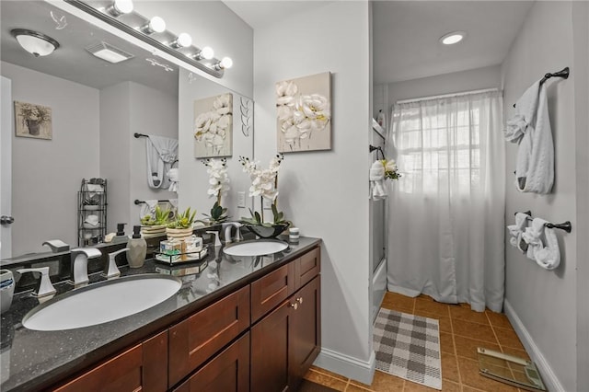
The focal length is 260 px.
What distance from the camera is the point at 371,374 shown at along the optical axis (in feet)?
5.52

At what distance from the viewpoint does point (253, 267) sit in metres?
1.19

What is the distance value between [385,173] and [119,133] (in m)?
1.51

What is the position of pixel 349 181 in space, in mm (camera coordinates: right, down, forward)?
(360, -94, 1735)

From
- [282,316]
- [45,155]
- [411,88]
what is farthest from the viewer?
[411,88]

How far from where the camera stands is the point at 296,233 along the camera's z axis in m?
1.71

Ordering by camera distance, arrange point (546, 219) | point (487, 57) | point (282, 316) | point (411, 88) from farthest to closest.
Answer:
1. point (411, 88)
2. point (487, 57)
3. point (546, 219)
4. point (282, 316)

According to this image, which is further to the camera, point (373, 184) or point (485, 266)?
point (485, 266)

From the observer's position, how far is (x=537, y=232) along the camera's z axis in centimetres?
154

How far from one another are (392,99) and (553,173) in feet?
6.28

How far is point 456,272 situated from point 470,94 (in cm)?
186

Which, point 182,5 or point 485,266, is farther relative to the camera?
point 485,266

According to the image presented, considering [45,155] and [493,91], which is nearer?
[45,155]

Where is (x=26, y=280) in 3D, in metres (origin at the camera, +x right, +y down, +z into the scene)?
(-0.91, 0.29, 0.90)

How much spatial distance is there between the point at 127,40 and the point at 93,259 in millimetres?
1033

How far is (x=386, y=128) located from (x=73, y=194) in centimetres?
289

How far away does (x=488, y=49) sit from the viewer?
2346 millimetres

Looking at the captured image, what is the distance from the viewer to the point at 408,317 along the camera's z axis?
8.09 feet

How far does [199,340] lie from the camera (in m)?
0.86

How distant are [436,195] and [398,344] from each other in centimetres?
159

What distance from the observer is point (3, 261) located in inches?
35.1

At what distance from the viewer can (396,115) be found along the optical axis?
3.02 meters

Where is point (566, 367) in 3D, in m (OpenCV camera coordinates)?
(1.44, 0.91, 1.40)
